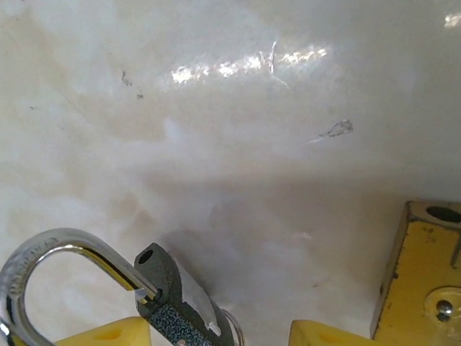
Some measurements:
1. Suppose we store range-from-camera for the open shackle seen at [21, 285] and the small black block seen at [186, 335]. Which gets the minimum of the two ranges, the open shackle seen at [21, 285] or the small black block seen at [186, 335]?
the open shackle
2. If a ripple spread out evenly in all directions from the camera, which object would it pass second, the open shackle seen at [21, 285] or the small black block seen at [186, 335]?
the small black block
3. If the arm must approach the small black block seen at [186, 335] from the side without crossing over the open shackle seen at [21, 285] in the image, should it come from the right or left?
right
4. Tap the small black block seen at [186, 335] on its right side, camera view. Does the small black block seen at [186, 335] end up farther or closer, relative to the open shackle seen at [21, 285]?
closer
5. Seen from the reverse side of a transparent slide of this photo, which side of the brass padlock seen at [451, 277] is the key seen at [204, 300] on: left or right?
right
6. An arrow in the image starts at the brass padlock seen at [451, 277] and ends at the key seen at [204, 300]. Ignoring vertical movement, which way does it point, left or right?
left
